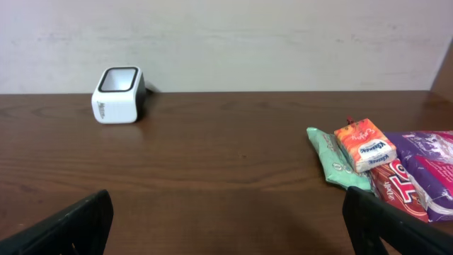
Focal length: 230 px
[request] sideways move needed to align with the orange pack at pixel (369, 149) in m?
[reply] 0.193 to the right
[request] sideways move needed to align with the purple pouch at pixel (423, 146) in m?
[reply] 0.274 to the right
[request] sideways move needed to align with the pale green packet in m?
[reply] 0.157 to the right
[request] sideways move needed to align with the red wrapper in m?
[reply] 0.207 to the right
[request] Along the gripper's forward direction, how far do the fingertips have left to the pale green packet in m? Digits only.
[reply] 0.186
